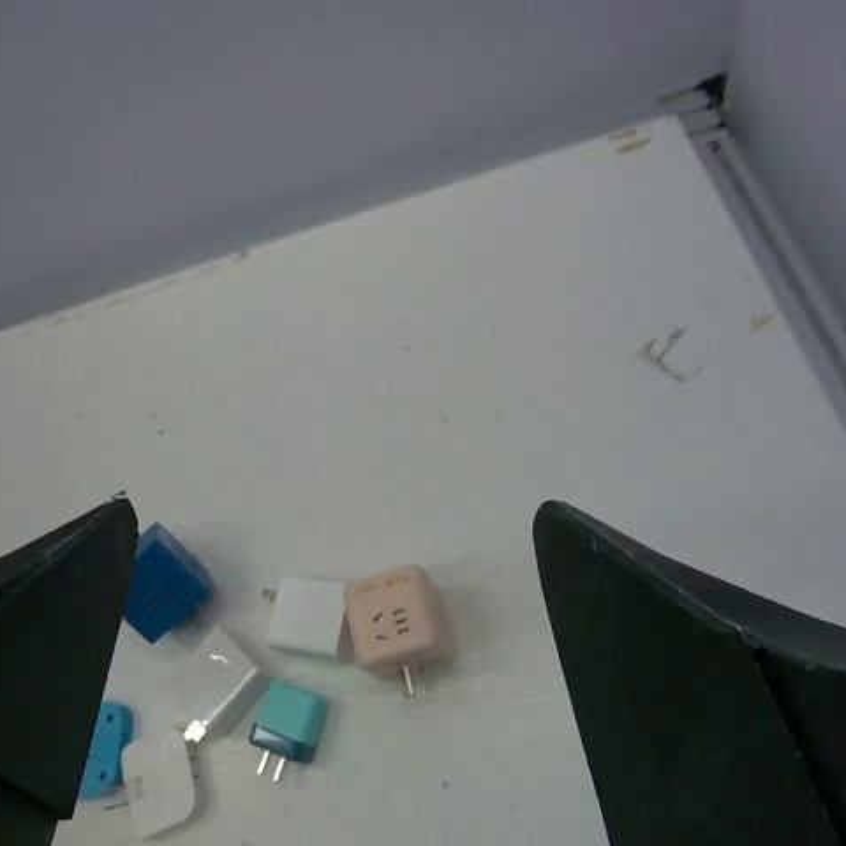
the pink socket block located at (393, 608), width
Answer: 6.2 centimeters
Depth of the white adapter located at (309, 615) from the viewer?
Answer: 49.1 centimeters
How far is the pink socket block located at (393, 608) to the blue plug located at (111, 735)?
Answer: 24.3 centimeters
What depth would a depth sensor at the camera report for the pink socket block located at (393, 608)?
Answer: 44.6 centimeters
